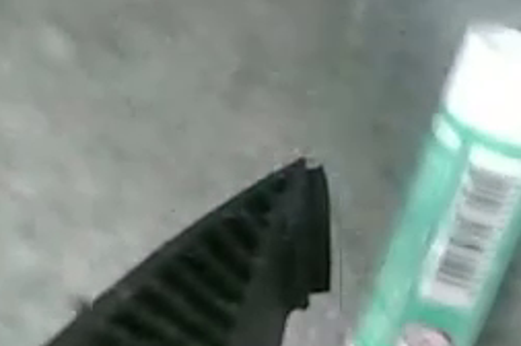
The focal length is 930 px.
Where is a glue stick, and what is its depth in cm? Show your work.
Pixel: (513, 91)
Edges: (392, 236), (499, 280)
Size in pixels = sqrt((499 - 392)**2 + (280 - 236)**2) = 116 px
Real size ~ 1.9 cm
Depth = focal length * real size / size in pixels = 930 * 1.9 / 116 = 15.2 cm
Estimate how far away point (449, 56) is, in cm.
15.6
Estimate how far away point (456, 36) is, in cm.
15.5
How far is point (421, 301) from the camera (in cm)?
15.5
